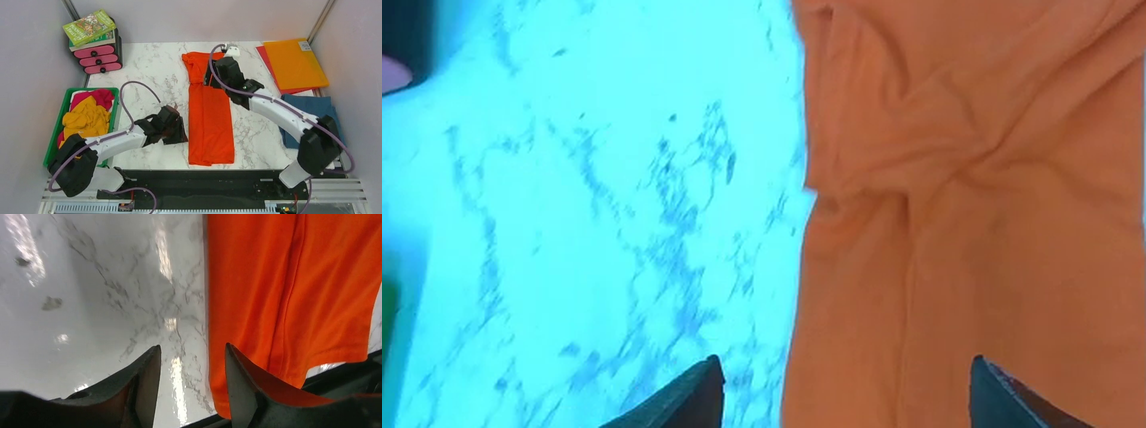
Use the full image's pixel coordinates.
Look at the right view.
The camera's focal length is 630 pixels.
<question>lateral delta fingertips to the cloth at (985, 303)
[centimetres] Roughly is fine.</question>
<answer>Maybe 7 centimetres right.</answer>
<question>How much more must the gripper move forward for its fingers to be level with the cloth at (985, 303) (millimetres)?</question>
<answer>Roughly 127 millimetres ahead of the tips.</answer>
